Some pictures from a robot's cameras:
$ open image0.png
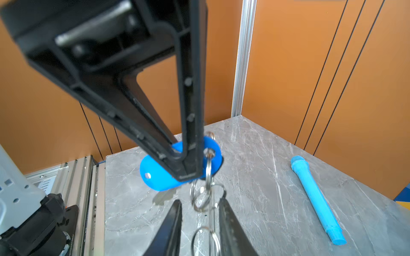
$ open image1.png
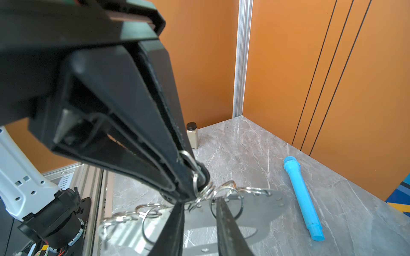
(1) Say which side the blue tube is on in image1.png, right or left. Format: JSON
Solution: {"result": "right"}
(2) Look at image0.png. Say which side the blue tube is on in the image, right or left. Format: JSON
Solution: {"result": "right"}
